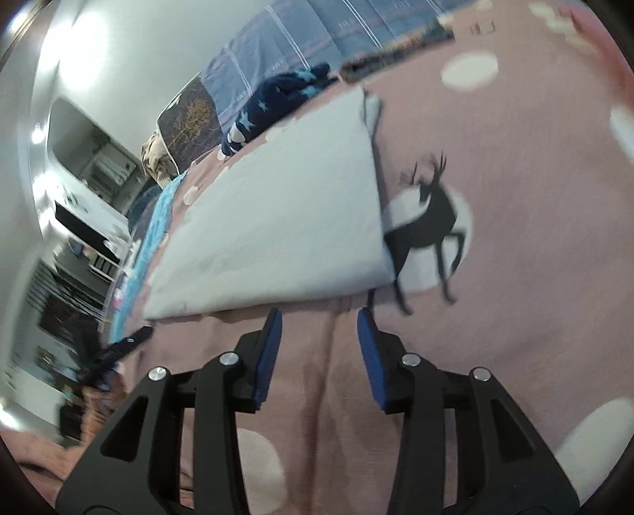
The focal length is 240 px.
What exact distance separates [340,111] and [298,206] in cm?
14.4

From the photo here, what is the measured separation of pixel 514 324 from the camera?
0.079m

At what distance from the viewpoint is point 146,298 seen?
51.4 centimetres

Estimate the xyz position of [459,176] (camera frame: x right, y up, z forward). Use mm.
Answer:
(92, 49, 134)

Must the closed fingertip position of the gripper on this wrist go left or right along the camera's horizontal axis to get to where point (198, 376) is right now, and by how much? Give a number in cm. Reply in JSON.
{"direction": "left", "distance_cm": 4.0}

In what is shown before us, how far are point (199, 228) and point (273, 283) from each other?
26.4cm

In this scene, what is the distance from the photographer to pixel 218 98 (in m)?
1.017

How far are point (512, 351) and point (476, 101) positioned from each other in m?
0.188

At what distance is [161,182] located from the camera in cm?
128.4

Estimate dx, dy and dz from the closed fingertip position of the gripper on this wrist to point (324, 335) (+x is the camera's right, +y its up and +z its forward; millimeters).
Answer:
(3, -13, 7)

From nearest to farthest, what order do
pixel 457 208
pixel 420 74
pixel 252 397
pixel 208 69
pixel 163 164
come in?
pixel 252 397 → pixel 457 208 → pixel 420 74 → pixel 208 69 → pixel 163 164

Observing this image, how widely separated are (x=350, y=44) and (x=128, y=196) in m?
3.790

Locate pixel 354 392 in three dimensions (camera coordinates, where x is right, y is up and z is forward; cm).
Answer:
(1.9, -7.3, 11.0)

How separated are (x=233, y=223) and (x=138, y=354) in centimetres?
33.1

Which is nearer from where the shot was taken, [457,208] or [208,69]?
[457,208]

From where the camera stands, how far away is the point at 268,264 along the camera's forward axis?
0.203 meters

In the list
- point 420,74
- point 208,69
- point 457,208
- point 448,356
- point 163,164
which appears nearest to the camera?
point 448,356

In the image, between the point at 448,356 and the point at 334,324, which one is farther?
the point at 334,324

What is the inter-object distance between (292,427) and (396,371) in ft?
0.272

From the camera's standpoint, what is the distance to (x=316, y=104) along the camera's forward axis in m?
0.374

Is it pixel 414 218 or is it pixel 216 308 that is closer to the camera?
pixel 414 218

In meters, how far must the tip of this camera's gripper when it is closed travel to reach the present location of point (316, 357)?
0.025

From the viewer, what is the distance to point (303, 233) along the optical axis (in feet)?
0.642

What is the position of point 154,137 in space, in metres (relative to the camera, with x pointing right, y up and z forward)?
(-1.125, 0.786, 1.268)

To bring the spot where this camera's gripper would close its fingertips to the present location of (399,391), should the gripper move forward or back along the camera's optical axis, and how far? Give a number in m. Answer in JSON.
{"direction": "back", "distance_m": 0.064}

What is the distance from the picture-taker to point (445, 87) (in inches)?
6.88

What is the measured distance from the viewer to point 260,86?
0.402 meters
